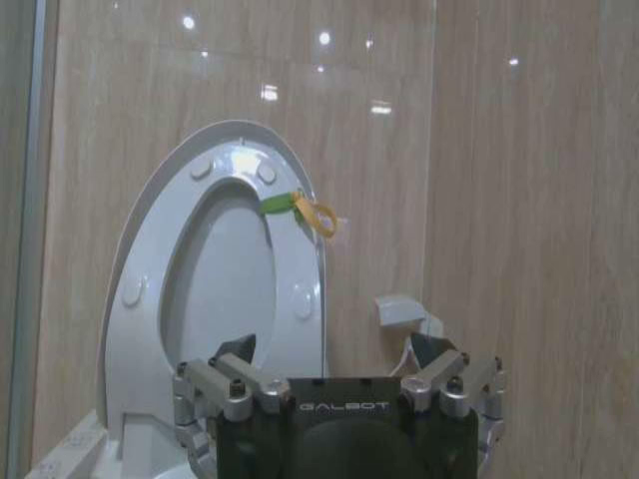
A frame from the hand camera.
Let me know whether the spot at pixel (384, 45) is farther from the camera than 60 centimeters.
yes
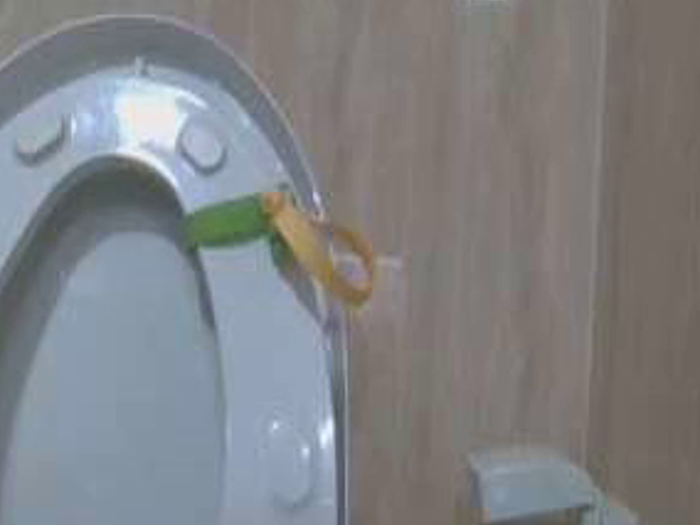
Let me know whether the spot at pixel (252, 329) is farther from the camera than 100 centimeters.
no
